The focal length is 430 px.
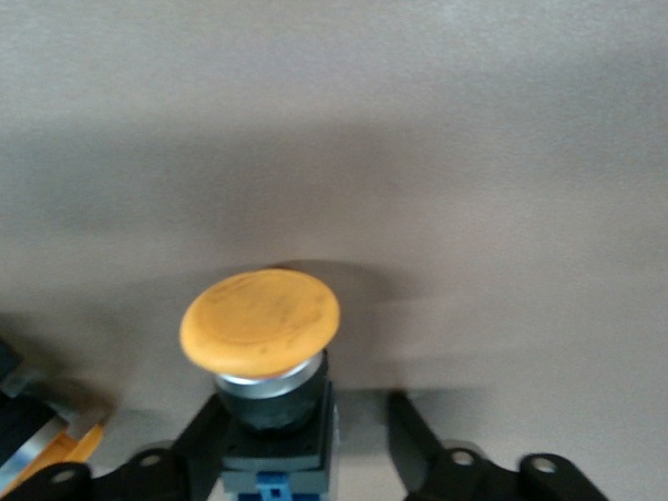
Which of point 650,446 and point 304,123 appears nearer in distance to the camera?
point 304,123

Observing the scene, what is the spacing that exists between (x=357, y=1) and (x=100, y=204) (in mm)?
90

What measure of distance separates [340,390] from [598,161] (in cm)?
10.5

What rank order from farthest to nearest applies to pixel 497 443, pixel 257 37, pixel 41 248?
pixel 497 443
pixel 41 248
pixel 257 37

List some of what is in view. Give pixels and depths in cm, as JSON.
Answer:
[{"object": "yellow-orange capped button", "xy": [260, 325], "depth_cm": 10.3}]

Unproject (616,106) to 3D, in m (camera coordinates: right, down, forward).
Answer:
(0.073, -0.037, 0.109)

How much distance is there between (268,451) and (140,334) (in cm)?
6.2

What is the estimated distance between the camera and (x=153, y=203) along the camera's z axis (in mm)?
124

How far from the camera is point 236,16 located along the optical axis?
105 mm

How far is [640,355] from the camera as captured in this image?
13.6cm

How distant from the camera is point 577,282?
128mm

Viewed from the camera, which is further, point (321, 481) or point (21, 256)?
point (21, 256)

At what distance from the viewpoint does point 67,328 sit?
0.142m

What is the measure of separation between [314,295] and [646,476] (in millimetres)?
147

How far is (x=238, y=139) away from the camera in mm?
116

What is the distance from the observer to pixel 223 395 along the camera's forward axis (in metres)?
0.108

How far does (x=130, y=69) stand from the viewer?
0.364 feet

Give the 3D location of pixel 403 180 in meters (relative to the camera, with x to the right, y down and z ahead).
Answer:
(0.019, -0.019, 0.119)
